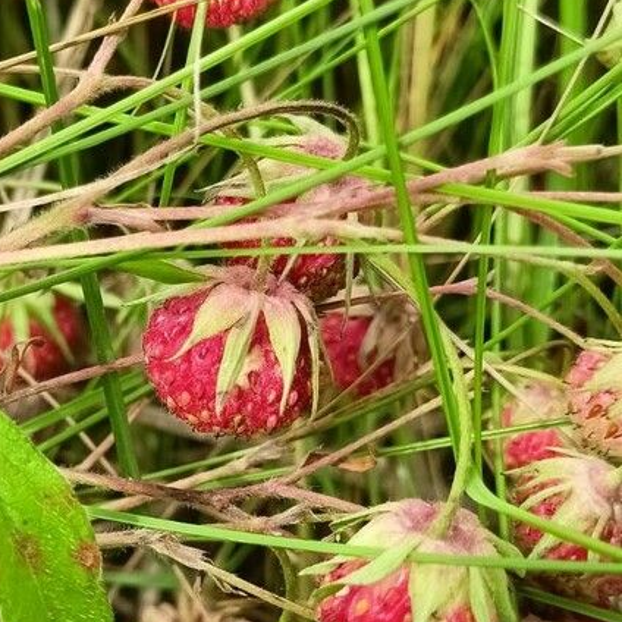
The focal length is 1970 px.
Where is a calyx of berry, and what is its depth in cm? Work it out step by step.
Pixel: (430, 577)
Edge pixels: (346, 521), (511, 606)
Apparent size = sqrt((511 - 346)**2 + (606 - 521)**2) = 186 px
Real size ~ 1.3 cm
Depth = focal length * real size / apparent size = 1970 * 1.3 / 186 = 13.8 cm
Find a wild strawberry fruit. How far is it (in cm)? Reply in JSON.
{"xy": [415, 603], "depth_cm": 13.7}
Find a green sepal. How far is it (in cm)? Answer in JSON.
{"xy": [487, 612], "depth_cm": 13.9}
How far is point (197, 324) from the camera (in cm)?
14.6
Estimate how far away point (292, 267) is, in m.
0.151
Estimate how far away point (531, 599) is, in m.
0.160
